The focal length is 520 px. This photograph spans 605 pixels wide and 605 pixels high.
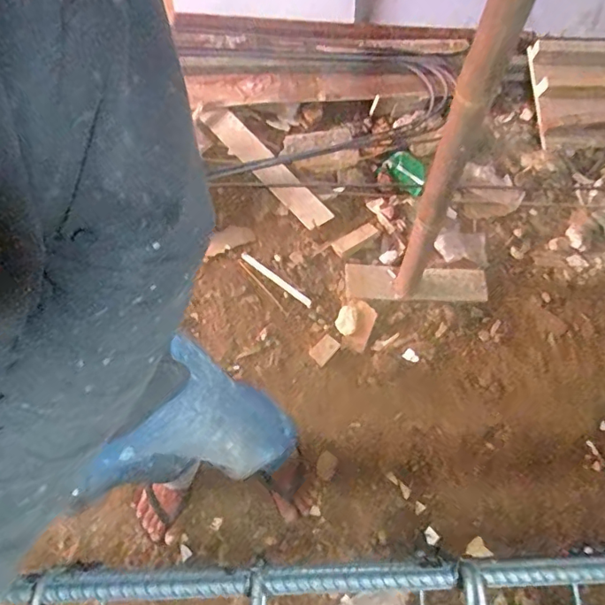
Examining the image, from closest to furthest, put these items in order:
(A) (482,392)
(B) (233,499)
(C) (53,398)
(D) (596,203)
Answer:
(C) (53,398), (B) (233,499), (A) (482,392), (D) (596,203)

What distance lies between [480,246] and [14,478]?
1377 mm

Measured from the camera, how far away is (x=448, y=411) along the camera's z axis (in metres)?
1.317

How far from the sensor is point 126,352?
0.346 meters

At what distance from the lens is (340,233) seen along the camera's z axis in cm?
150.1

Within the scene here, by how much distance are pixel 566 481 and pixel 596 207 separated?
0.825m

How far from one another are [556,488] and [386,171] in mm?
999

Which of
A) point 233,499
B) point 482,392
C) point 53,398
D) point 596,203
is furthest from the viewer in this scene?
point 596,203

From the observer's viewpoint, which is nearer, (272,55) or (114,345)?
(114,345)

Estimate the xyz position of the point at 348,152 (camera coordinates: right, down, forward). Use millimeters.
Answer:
(147, -476, 1643)

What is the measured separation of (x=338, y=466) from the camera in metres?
1.256

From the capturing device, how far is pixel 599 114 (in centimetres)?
169.5

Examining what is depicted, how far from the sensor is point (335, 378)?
134.2 cm

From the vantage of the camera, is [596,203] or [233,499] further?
[596,203]

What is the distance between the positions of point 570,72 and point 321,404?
139.6 centimetres

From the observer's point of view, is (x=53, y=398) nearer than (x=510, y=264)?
Yes

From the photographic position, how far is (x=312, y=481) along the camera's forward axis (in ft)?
4.061

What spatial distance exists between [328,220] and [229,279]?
34.6 centimetres

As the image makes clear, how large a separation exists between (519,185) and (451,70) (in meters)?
0.407

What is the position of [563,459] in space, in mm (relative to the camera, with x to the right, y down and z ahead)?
(657, 395, 1302)

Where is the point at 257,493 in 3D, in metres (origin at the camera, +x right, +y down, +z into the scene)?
(-0.106, 0.452, 1.229)

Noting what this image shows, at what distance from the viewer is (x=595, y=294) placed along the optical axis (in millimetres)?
1437

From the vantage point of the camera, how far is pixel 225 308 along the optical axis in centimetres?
140.8
